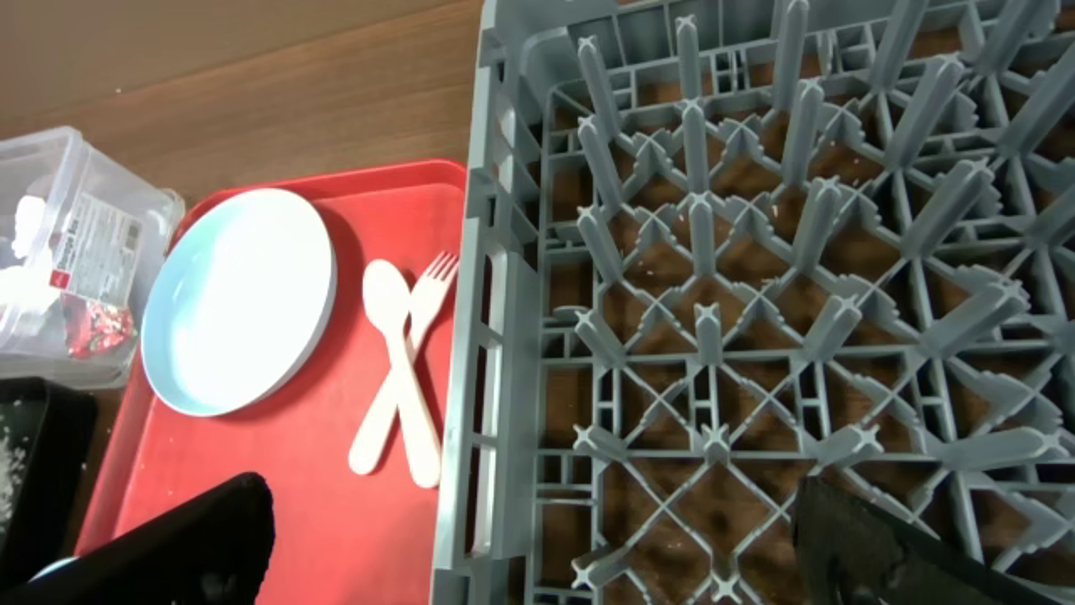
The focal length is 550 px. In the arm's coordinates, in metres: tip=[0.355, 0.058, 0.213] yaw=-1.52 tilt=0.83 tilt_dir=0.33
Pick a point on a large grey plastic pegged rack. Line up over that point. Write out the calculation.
Large grey plastic pegged rack: at (808, 246)
Spot straight below the gripper: (652, 506)
Offset right in the image ≈ 0.089 m
Offset up in the image ≈ 0.122 m
Image right, in the arm's axes = (cos(yaw), sin(yaw)) = (cos(-1.52), sin(-1.52)) = (0.051, -0.999)
Image up, in the arm's axes = (-sin(yaw), cos(yaw)) = (0.999, 0.051)
Move = offset right × image right + offset up × image up = 0.089 × (0.051, -0.999) + 0.122 × (0.999, 0.051) = (0.126, -0.083) m
Target = tip + move = (0.355, 0.058) + (0.126, -0.083) = (0.481, -0.025) m
Distance to move = √(0.126² + (-0.083)²) = 0.151 m
Lined up before moving (within 0.02 m)? 0.151 ≥ 0.02, so no
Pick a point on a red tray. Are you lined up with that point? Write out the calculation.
Red tray: at (356, 521)
Spot straight below the gripper: (652, 506)
Offset right in the image ≈ -0.185 m
Offset up in the image ≈ -0.010 m
Image right, in the arm's axes = (cos(yaw), sin(yaw)) = (cos(-1.52), sin(-1.52)) = (0.051, -0.999)
Image up, in the arm's axes = (-sin(yaw), cos(yaw)) = (0.999, 0.051)
Move = offset right × image right + offset up × image up = -0.185 × (0.051, -0.999) + (-0.010) × (0.999, 0.051) = (-0.019, 0.184) m
Target = tip + move = (0.355, 0.058) + (-0.019, 0.184) = (0.336, 0.242) m
Distance to move = √((-0.019)² + 0.184²) = 0.185 m
Lined up (within 0.02 m)? 0.185 ≥ 0.02, so no
